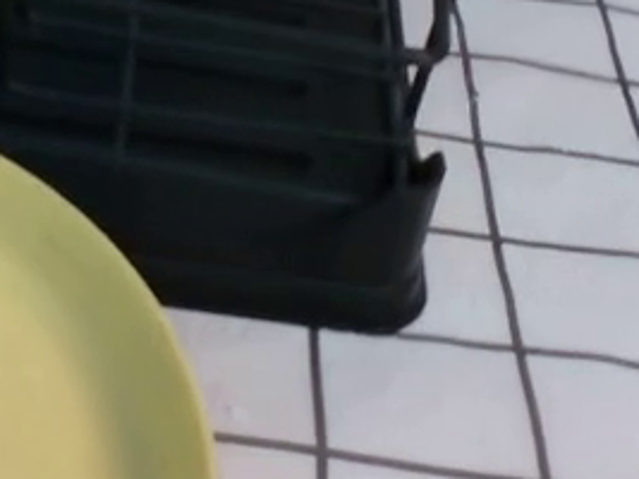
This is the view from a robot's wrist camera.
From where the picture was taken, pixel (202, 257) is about 34 centimeters away.
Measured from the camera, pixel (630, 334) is 38 centimeters away.
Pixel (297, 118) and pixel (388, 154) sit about 3 centimeters from each other.
